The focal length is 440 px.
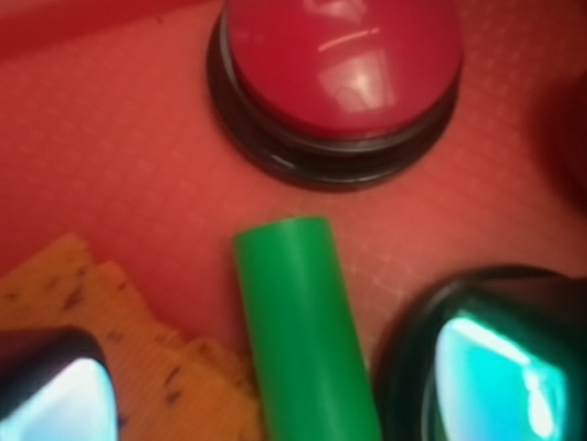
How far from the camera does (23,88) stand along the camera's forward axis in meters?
0.148

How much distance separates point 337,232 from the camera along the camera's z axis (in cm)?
14.4

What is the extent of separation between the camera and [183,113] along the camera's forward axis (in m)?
0.150

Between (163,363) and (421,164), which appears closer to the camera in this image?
(163,363)

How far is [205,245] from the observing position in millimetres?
140

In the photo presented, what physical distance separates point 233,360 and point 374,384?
0.043 meters

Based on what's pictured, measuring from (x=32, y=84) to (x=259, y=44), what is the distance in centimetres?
8.8

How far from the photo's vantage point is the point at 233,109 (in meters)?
0.138

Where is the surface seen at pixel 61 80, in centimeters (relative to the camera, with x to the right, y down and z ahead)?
(-8.3, -5.0, 14.9)

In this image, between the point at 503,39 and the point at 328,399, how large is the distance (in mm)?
145

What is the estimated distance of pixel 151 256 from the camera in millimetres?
139

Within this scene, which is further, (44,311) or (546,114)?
(546,114)

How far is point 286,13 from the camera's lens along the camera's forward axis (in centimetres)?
12.4

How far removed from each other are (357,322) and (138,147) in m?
0.093

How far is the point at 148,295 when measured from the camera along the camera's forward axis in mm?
136

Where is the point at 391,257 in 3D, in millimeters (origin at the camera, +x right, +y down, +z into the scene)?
(32, 12, 143)

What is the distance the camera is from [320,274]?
0.115 metres

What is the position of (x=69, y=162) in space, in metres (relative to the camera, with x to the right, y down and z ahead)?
(-0.076, -0.019, 0.143)

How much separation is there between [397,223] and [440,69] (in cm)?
5.0

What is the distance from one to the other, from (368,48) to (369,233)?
58mm

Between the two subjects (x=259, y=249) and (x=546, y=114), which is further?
(x=546, y=114)
